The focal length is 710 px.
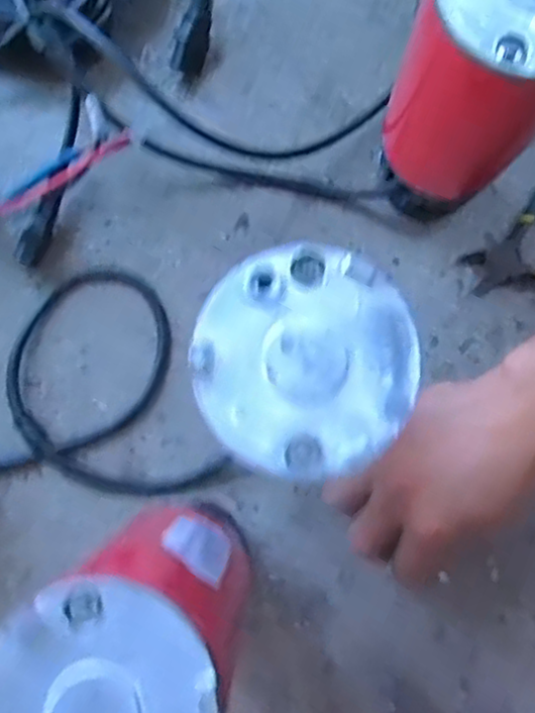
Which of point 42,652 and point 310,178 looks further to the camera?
point 310,178

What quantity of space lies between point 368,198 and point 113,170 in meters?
0.174

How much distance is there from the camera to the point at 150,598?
9.42 inches

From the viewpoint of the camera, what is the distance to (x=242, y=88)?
48.9 cm

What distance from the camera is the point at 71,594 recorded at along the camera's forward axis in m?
0.238

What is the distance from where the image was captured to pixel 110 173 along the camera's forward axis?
0.472 metres

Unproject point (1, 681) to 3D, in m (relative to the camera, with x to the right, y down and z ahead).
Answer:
(-0.080, 0.096, 0.238)

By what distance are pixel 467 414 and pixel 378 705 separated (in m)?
0.192

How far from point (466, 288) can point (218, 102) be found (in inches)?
8.51

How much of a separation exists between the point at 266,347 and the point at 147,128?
0.280 meters

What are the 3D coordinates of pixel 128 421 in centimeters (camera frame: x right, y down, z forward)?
(-8.9, 3.9, 47.9)

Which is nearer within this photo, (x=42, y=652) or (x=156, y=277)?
(x=42, y=652)

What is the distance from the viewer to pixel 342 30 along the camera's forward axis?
49.0cm

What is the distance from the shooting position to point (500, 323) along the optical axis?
18.69 inches

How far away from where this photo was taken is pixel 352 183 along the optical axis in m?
0.479

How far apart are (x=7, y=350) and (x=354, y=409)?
32.2 centimetres

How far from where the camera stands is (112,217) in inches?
18.81

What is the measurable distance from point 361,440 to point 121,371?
0.277 metres

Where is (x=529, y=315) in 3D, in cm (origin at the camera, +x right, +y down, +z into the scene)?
(17.5, -2.9, 47.2)

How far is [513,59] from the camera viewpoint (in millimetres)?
243

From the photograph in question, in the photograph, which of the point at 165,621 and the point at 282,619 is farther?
the point at 282,619
